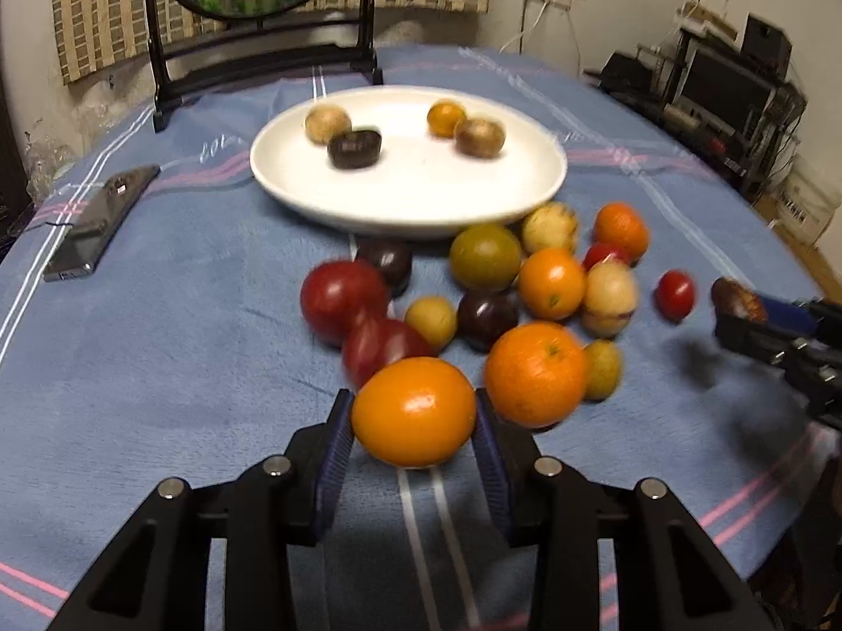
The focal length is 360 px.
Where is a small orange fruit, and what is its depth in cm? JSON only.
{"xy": [413, 410], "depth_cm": 9.5}
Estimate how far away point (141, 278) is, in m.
0.199
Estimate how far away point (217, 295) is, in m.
0.191
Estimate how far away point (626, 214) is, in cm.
21.4
